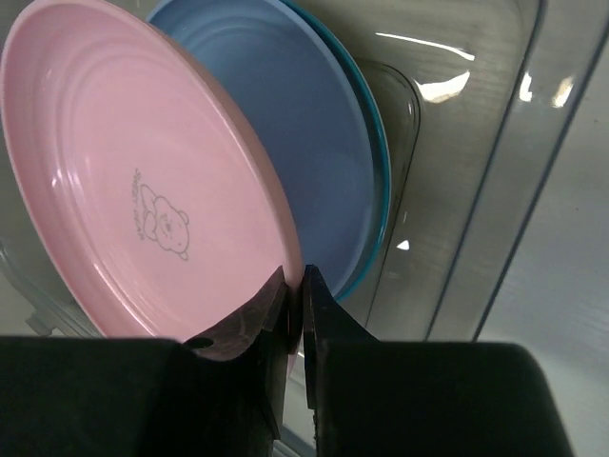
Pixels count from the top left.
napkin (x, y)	napkin not found
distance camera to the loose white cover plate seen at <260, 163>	can't see any loose white cover plate
camera range to the point at <478, 183>	18.4 cm
blue plate pixel	<295, 133>
pink plate (x, y)	<133, 190>
